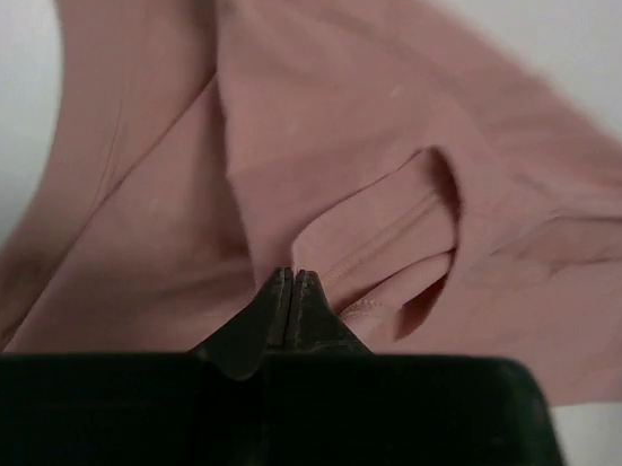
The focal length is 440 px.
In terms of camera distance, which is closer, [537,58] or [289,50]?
[289,50]

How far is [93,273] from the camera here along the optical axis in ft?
0.70

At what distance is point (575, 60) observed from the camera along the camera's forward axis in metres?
0.32

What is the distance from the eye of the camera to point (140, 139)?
0.684ft

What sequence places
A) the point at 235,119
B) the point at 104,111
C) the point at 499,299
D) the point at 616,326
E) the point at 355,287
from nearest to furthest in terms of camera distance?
the point at 104,111 < the point at 235,119 < the point at 355,287 < the point at 499,299 < the point at 616,326

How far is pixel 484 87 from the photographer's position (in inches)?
11.44

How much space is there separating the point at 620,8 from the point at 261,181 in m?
0.31

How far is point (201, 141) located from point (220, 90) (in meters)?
0.03

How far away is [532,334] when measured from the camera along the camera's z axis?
1.176 feet

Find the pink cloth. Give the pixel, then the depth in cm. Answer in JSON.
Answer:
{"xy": [387, 158], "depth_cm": 27.0}

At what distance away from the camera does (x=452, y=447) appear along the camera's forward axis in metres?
0.03

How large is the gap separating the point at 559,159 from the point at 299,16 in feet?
0.75

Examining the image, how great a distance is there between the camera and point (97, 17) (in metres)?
0.19

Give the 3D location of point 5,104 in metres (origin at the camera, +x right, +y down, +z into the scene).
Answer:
(-0.128, -0.054, 0.184)

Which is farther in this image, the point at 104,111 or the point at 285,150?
the point at 285,150

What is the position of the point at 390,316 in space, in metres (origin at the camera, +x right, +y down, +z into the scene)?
(0.052, 0.055, 0.294)

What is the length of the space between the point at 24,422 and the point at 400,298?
27.1 cm

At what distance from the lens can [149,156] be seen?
213 mm
